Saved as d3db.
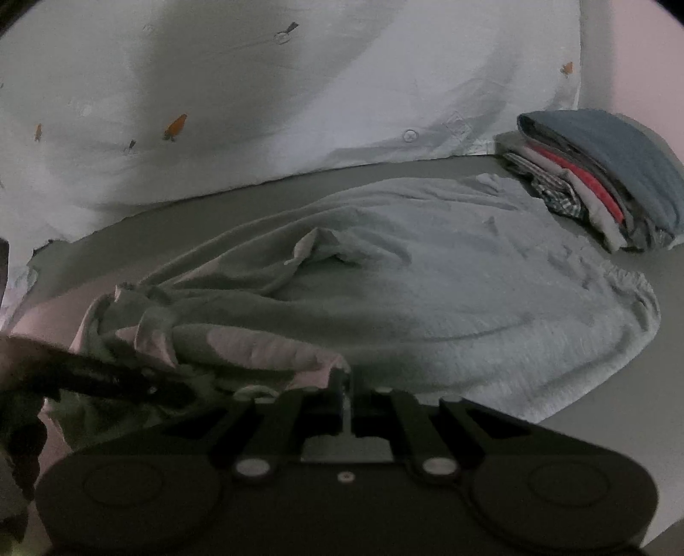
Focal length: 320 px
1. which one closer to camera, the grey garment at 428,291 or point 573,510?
point 573,510
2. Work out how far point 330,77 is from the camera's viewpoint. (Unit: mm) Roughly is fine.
448
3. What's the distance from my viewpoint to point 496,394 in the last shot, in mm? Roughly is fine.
207
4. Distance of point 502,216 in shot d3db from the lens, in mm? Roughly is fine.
377
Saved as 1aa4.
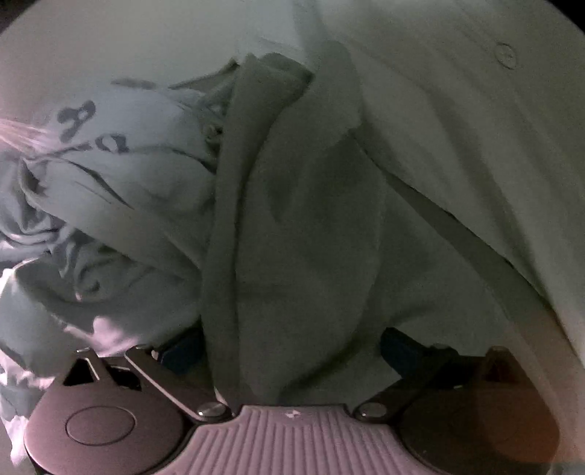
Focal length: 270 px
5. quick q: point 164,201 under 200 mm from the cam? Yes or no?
Yes
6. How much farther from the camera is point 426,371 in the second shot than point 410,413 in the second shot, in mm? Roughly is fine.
22
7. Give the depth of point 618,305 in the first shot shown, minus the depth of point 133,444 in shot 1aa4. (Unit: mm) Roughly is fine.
208
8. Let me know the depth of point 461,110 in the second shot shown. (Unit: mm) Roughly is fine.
203
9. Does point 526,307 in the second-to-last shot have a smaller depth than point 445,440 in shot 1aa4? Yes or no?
No
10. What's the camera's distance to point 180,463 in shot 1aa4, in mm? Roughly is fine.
39
